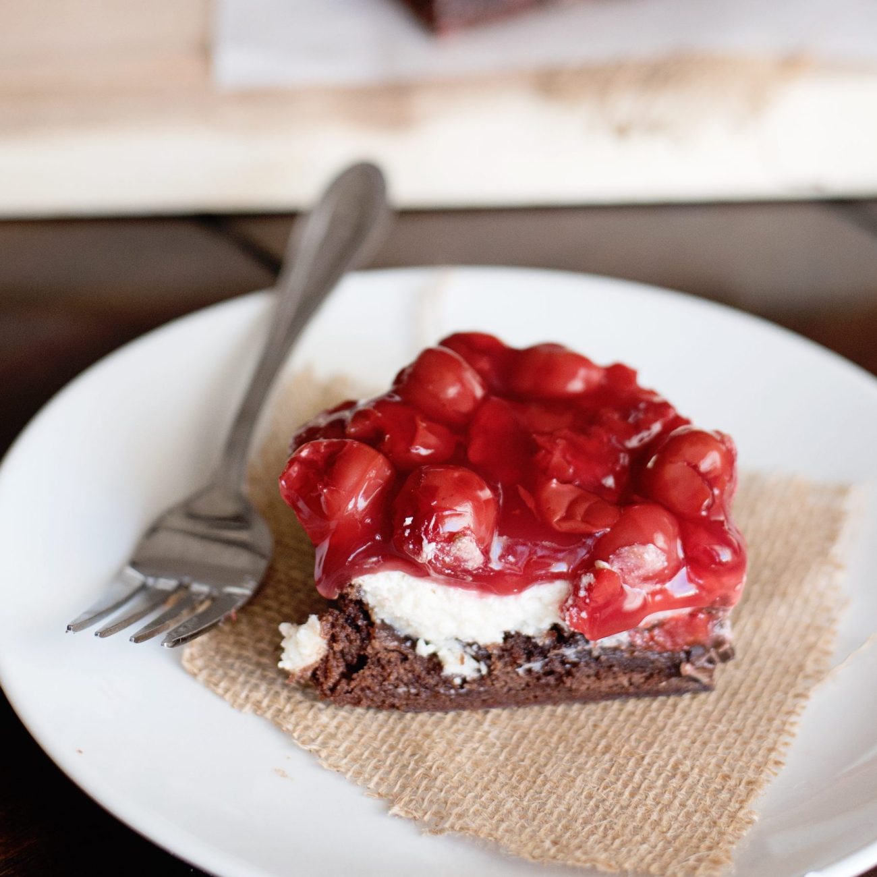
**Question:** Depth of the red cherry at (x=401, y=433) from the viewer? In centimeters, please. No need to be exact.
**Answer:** 29

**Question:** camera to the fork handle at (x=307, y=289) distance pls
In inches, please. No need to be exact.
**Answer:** 15

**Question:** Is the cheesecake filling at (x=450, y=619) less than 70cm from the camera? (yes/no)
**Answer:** yes

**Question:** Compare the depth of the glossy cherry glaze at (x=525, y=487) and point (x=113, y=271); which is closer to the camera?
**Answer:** glossy cherry glaze at (x=525, y=487)

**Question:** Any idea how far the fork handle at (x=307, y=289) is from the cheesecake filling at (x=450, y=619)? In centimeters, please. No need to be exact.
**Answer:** 11

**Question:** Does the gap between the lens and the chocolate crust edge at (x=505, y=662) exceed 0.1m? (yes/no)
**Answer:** yes

